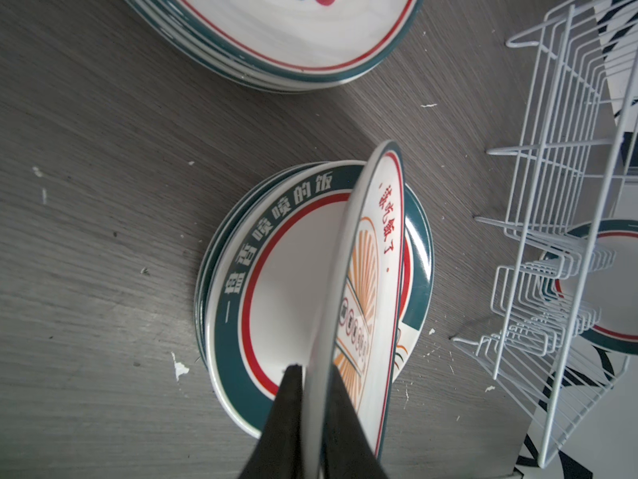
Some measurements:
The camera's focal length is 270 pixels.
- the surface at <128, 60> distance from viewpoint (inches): 5.1
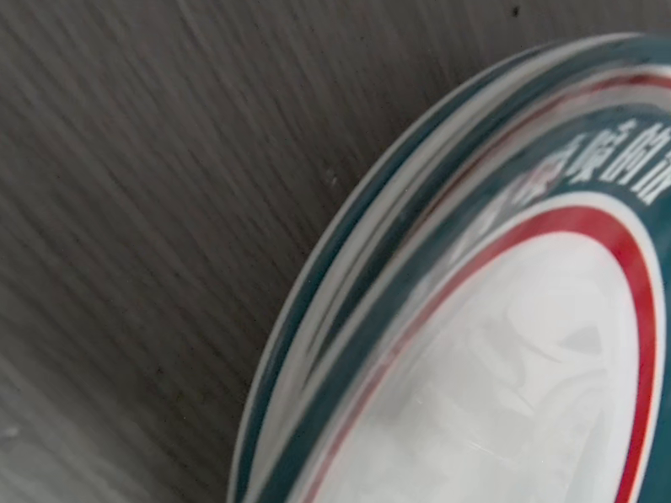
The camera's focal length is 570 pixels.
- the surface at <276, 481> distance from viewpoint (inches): 2.9
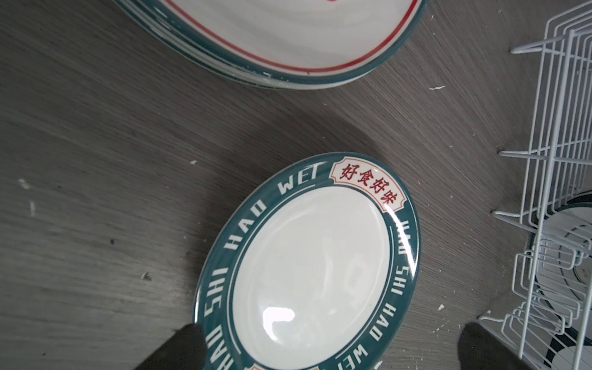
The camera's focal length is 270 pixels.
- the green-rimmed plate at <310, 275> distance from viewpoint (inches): 7.1
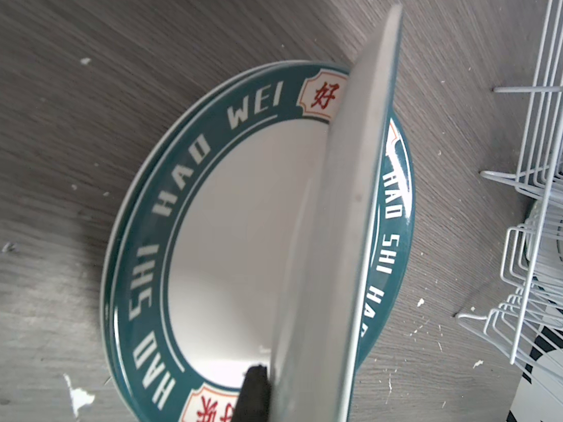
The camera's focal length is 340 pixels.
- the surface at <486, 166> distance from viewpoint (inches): 13.7
